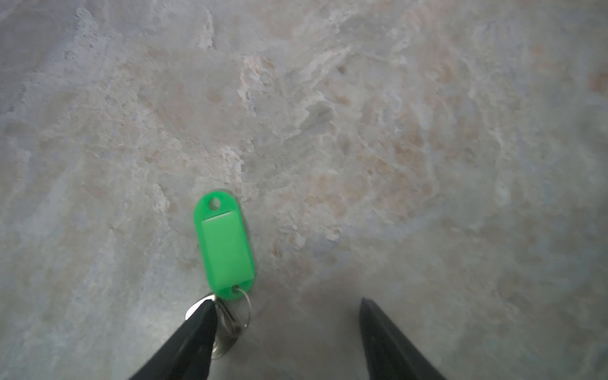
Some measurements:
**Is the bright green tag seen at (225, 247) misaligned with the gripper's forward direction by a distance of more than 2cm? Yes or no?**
yes

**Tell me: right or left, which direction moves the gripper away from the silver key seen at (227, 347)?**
right

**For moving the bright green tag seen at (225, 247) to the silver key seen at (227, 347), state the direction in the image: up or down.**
down

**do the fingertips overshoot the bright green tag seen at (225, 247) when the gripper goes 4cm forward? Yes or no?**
yes

